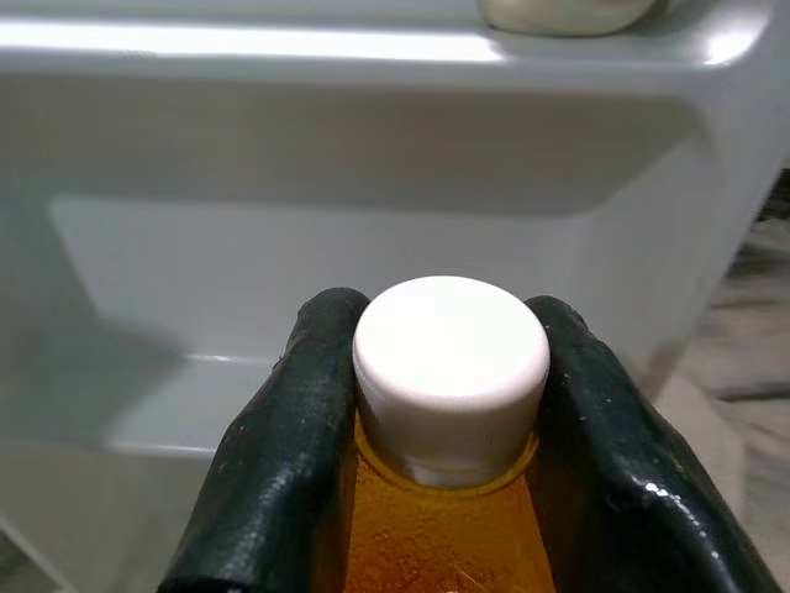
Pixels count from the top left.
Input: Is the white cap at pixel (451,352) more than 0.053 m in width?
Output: No
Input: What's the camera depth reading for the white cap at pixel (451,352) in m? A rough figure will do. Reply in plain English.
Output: It's roughly 0.07 m from the lens.
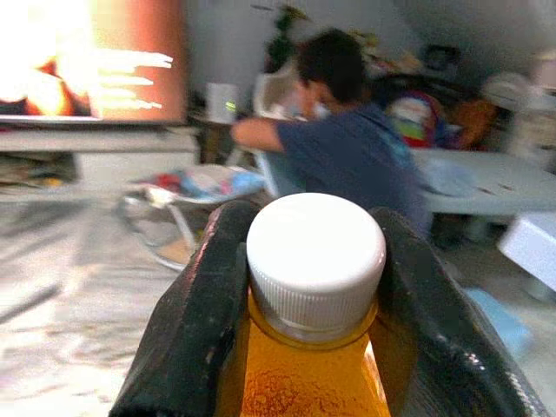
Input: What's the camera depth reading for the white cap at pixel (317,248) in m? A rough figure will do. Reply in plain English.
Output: It's roughly 0.07 m from the lens.
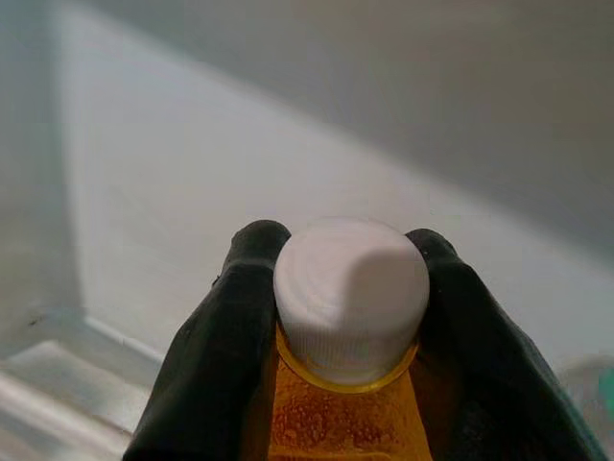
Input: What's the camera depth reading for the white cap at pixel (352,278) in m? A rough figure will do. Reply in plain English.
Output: It's roughly 0.07 m from the lens.
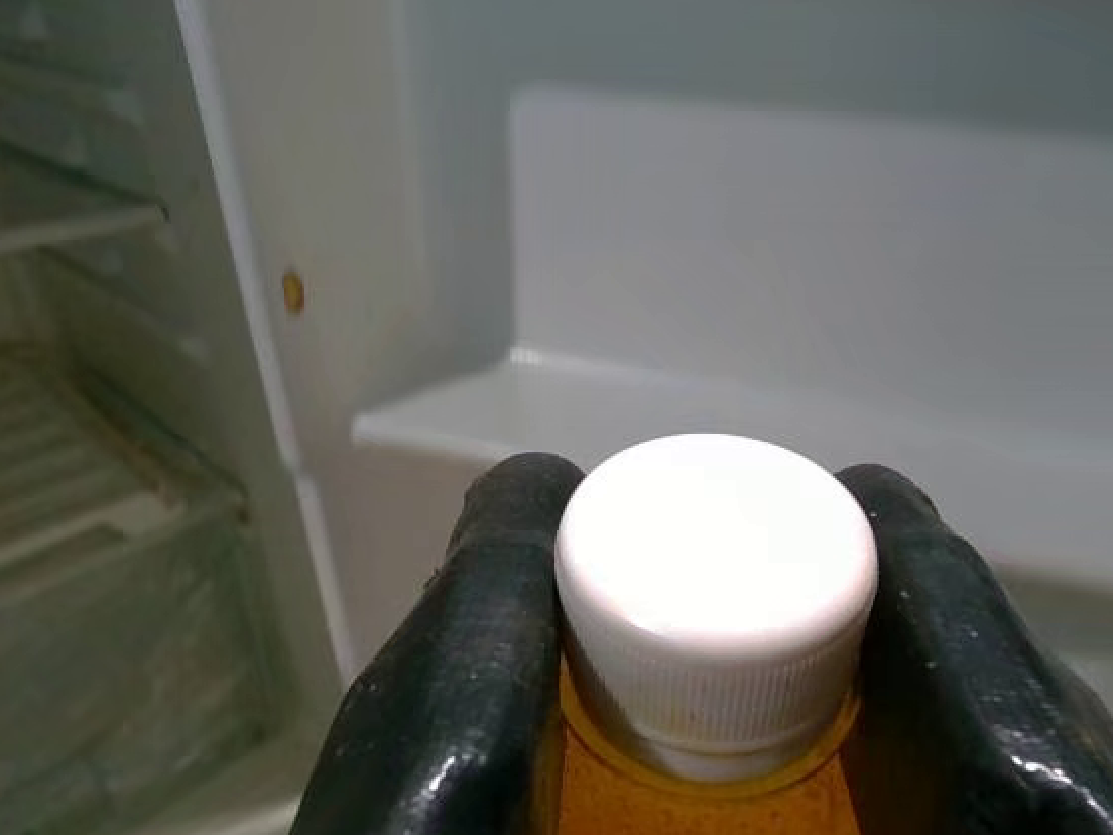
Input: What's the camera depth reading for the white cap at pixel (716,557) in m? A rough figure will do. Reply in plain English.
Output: It's roughly 0.07 m from the lens.
